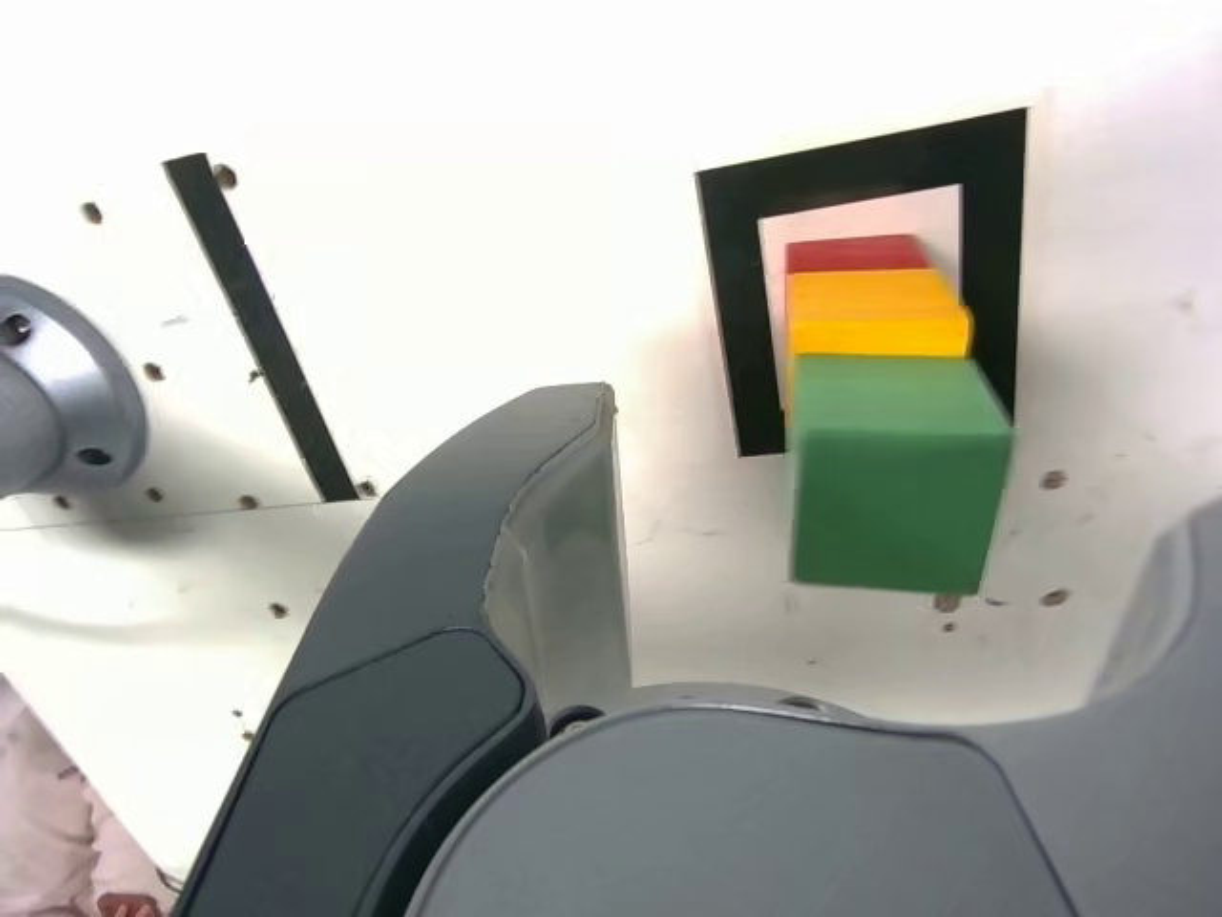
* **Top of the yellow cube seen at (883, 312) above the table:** 3 inches.
